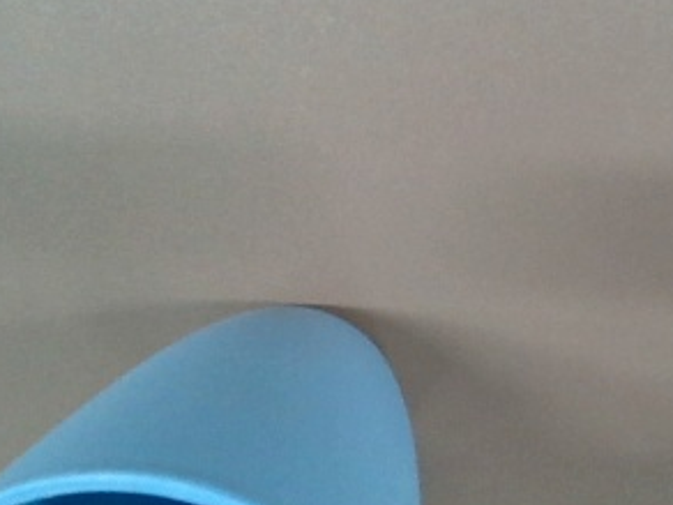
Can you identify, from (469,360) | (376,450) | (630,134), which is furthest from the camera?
(469,360)

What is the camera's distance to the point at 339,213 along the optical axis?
213mm

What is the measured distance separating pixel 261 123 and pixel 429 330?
63 mm

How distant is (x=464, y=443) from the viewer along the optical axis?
0.22 meters

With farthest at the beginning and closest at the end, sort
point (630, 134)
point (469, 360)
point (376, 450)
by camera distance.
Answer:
1. point (469, 360)
2. point (630, 134)
3. point (376, 450)

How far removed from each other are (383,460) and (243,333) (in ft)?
0.14

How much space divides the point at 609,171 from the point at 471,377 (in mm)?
60

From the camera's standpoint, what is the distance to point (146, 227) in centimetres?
22.4

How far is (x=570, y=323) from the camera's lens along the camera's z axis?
0.686 feet

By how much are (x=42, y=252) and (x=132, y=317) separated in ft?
0.09

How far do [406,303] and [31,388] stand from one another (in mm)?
101

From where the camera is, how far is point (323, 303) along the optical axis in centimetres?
22.0

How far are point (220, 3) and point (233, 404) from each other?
0.346 ft

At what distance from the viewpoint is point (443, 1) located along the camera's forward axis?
0.20 meters

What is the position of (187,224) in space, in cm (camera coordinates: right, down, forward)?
(-3.5, -0.7, 22.2)

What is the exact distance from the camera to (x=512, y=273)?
209 millimetres

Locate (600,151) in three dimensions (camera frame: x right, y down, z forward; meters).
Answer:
(0.060, -0.023, 0.197)

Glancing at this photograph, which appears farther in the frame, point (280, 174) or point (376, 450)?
point (280, 174)

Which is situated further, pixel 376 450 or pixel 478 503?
pixel 478 503

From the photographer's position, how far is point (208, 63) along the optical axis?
211 mm

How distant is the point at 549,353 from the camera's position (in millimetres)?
212

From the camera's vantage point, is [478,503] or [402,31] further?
[478,503]

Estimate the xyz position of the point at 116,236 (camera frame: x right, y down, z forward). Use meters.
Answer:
(-0.052, -0.004, 0.226)
